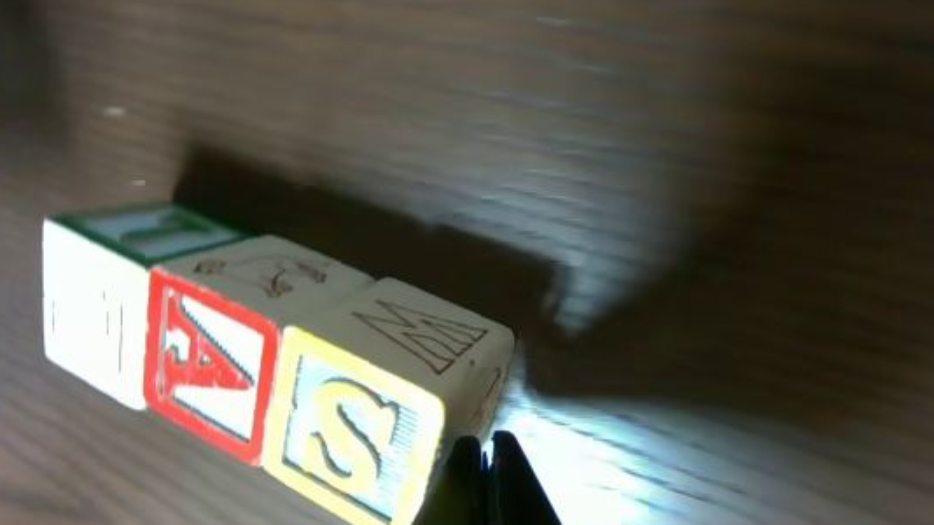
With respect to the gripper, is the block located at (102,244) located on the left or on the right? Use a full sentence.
Relative to the end effector, the block located at (102,244) falls on the left.
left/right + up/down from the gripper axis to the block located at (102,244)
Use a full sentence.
The alignment correction needed for the block located at (102,244) in gripper coordinates is 2.7 inches left and 1.3 inches up.
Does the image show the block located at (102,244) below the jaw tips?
No.
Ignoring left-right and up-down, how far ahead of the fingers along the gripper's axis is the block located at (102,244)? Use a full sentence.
The forward distance from the fingertips along the gripper's pointing direction to the block located at (102,244) is 0.9 inches.
